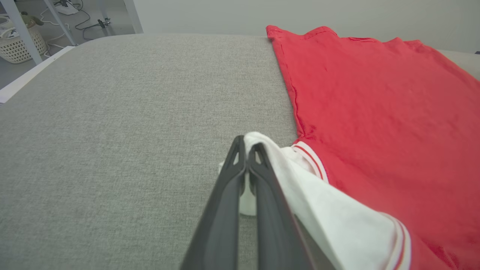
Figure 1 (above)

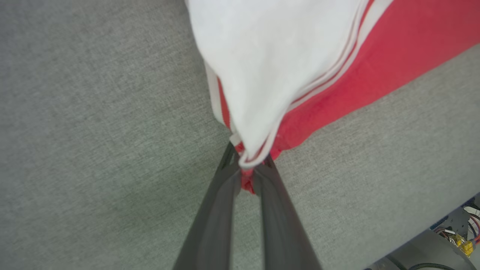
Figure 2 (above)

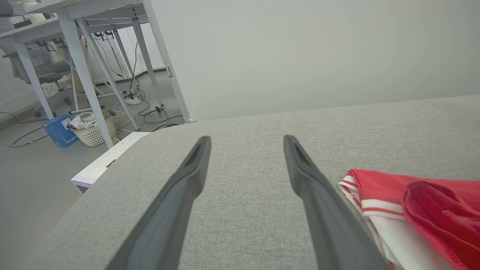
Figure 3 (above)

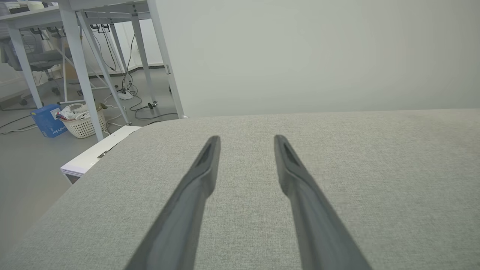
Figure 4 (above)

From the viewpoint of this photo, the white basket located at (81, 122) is 115.8 centimeters away.
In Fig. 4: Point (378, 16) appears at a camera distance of 51.1 centimeters.
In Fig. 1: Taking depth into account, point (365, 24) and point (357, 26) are 2.3 centimeters apart.
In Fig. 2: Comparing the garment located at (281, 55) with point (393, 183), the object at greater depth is point (393, 183).
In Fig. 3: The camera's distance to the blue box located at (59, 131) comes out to 126.8 centimeters.
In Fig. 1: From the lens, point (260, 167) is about 8.1 centimeters away.
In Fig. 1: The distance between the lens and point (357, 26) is 54.2 centimeters.
